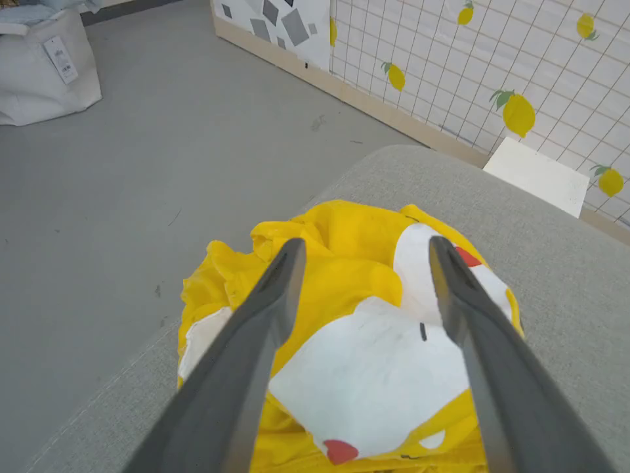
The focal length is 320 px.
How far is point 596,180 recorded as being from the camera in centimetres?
67.0

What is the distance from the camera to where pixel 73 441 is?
0.700 feet

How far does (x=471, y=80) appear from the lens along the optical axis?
730 mm

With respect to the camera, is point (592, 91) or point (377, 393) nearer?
point (377, 393)

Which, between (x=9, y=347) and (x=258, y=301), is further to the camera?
(x=9, y=347)

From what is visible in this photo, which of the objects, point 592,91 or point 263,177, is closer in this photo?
point 592,91

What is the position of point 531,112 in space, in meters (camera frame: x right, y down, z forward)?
(0.505, -0.292, 0.681)

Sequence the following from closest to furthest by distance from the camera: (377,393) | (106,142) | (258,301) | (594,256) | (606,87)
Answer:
(258,301)
(377,393)
(594,256)
(606,87)
(106,142)

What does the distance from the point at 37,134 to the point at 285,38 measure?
0.765 metres

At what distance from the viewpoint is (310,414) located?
0.144m

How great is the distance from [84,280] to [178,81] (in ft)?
2.423

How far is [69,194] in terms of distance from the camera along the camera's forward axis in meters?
0.816

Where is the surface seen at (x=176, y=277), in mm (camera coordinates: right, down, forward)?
(-280, 82, 691)

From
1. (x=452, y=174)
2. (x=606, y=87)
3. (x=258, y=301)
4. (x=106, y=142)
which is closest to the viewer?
(x=258, y=301)

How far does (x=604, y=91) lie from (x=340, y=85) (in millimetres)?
701

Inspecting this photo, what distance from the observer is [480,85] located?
722 mm

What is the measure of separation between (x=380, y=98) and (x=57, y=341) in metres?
0.946

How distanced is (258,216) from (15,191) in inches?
22.91

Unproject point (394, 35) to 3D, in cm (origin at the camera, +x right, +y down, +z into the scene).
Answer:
(20.3, -52.3, 78.8)

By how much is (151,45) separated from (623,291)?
1547mm

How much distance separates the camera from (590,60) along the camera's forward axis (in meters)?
0.548

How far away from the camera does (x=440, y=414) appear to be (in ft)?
0.461

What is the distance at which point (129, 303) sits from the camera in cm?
66.0
